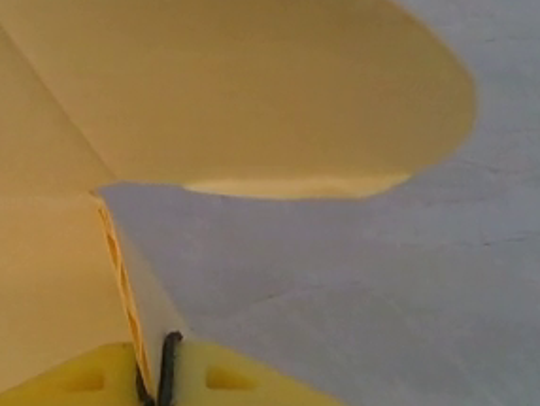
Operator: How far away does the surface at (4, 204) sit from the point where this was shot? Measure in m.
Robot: The surface at (4, 204) sits about 0.094 m away.
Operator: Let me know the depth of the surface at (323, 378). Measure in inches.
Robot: Around 8.6 in.
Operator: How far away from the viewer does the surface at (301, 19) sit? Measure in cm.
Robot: Roughly 6.5 cm.
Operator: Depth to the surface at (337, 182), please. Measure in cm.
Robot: 8.7 cm or so.
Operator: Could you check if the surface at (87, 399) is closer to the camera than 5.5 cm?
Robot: No.
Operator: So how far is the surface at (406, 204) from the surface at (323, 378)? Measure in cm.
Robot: 5.8 cm or so.
